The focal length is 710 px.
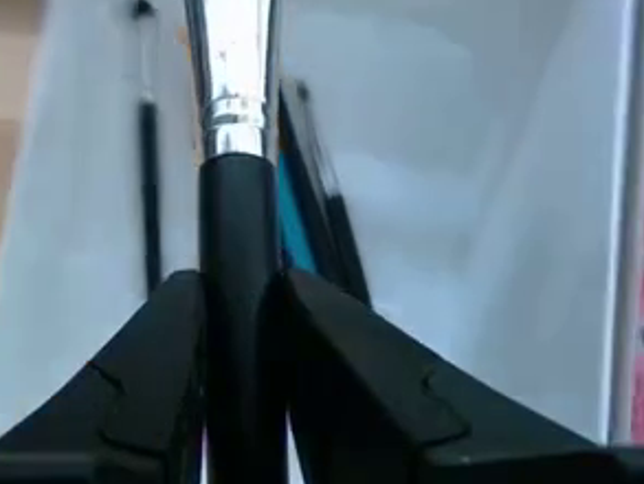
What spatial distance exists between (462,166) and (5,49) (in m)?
0.16

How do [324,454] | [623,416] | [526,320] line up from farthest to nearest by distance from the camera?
[526,320] > [623,416] > [324,454]

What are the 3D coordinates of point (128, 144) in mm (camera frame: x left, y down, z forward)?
(64, -32, 228)

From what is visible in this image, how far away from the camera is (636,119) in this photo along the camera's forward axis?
6.61 inches

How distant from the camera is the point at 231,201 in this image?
102 millimetres

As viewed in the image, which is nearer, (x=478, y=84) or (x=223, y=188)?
(x=223, y=188)

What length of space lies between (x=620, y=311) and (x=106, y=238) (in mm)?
144

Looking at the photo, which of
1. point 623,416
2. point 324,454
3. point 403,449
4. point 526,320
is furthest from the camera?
point 526,320

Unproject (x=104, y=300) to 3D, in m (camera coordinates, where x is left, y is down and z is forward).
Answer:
(0.069, 0.019, 0.221)

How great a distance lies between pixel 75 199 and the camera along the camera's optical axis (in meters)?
0.22

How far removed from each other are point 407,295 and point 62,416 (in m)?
0.18

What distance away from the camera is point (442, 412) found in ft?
0.23

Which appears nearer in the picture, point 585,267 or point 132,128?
point 585,267

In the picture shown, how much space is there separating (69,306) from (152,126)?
0.07 meters

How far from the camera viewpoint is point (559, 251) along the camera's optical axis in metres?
0.19

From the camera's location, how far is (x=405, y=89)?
240mm

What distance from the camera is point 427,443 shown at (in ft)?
0.21

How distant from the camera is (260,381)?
0.10m

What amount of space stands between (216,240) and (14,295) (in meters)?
0.10

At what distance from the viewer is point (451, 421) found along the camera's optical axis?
0.07 meters

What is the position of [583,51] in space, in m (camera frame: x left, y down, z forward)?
(-0.063, -0.047, 0.187)

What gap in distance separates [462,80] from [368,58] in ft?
0.10

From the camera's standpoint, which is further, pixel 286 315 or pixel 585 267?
pixel 585 267
